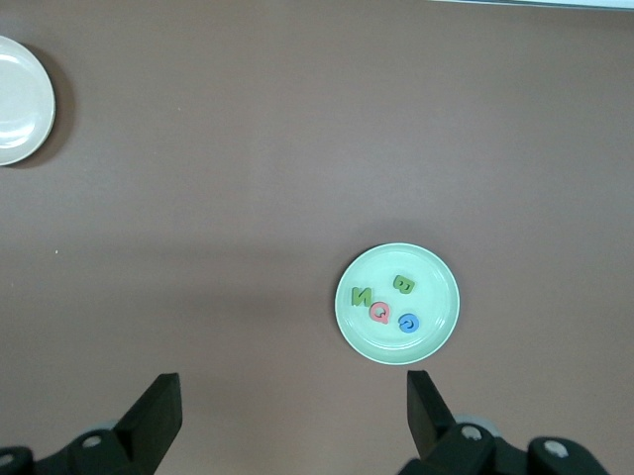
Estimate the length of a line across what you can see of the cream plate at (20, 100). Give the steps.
True size ~ 16.0 cm
Edges: (28, 49), (28, 156)
Apparent size = 156 - 49 = 107 px
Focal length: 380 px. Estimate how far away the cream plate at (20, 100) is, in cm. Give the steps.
Distance = focal length * true size / apparent size = 380 * 16.0 / 107 = 56.8 cm
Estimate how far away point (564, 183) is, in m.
0.612
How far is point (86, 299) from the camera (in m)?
0.635
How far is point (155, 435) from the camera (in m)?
0.124
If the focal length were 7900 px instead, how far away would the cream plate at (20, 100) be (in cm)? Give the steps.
Distance = focal length * true size / apparent size = 7900 * 16.0 / 107 = 1181.3 cm
